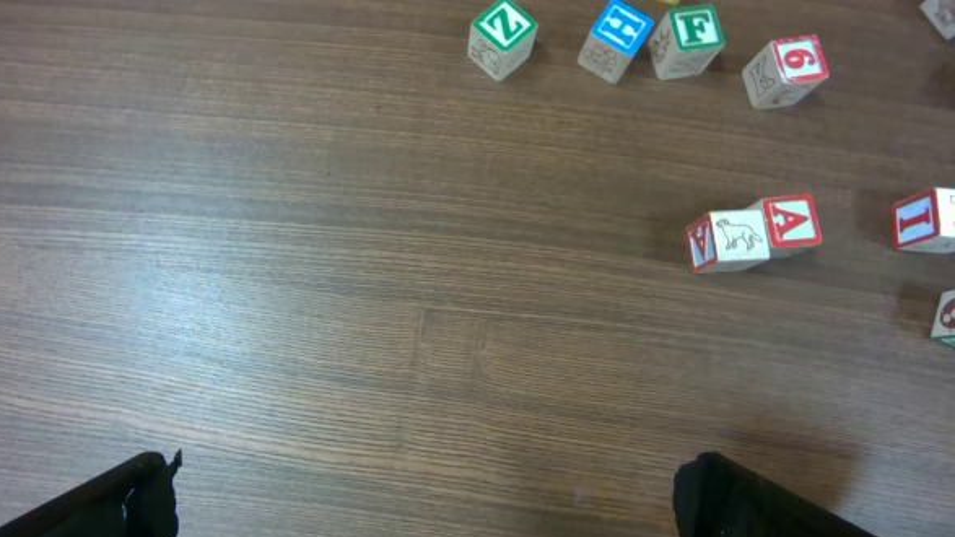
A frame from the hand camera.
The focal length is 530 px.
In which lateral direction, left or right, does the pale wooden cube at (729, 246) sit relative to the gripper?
Right
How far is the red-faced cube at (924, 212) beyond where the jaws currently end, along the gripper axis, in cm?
22.0 centimetres
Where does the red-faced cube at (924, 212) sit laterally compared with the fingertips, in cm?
Right: 28.0 centimetres
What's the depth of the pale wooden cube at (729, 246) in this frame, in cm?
28.9 centimetres
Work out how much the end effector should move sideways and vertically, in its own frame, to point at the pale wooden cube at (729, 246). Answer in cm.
Right: 16.1 centimetres; down: 3.1 centimetres
